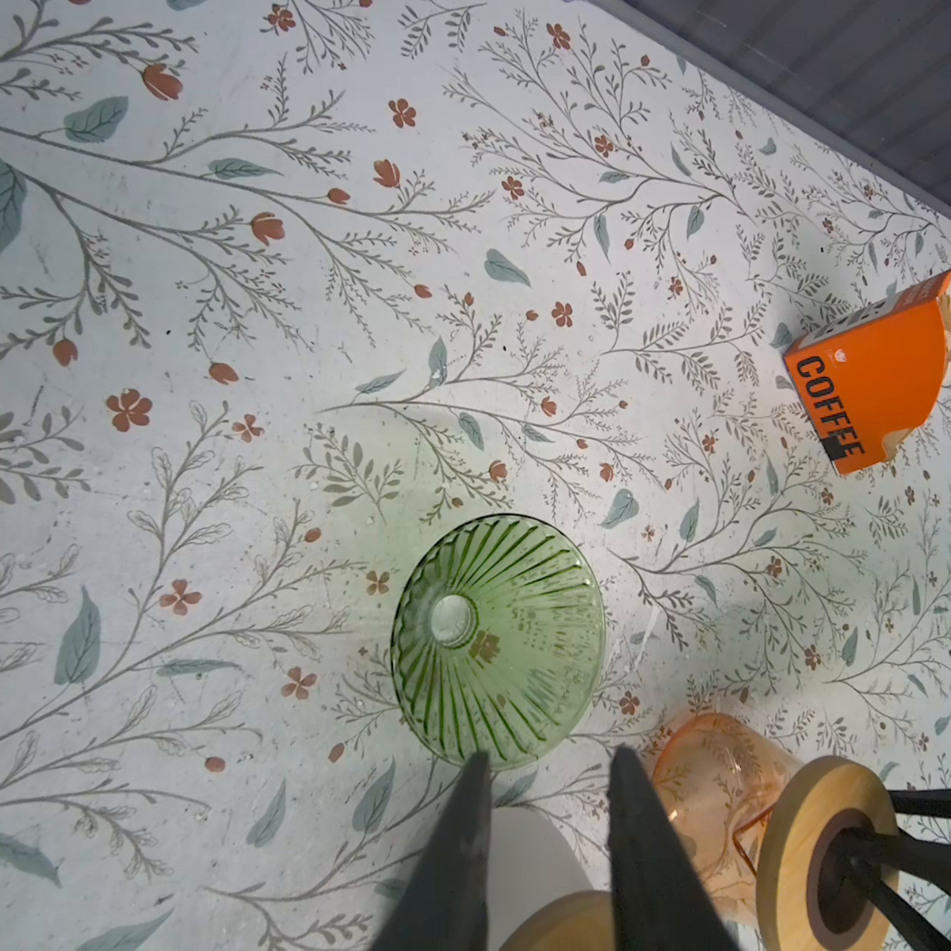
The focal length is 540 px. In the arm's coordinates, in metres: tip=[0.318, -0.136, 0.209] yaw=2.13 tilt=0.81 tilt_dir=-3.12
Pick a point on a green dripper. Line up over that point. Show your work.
Green dripper: at (498, 639)
Going straight down, the gripper lands at: (392, 687)
Gap right in the picture ≈ 0.067 m
Gap up in the picture ≈ 0.010 m
Picture right, in the arm's axes = (cos(yaw), sin(yaw)) = (cos(2.13), sin(2.13)) = (-0.531, 0.848)
Picture up, in the arm's axes = (-sin(yaw), cos(yaw)) = (-0.848, -0.531)
Move = gap right * picture right + gap up * picture up = 0.067 * (-0.531, 0.848) + 0.010 * (-0.848, -0.531) = (-0.044, 0.052) m
Goal = tip + move = (0.318, -0.136) + (-0.044, 0.052) = (0.274, -0.084) m
Distance to move = sqrt((-0.044)^2 + 0.052^2) = 0.068 m
Lined up already (within 0.02 m)? 0.068 >= 0.02, so no
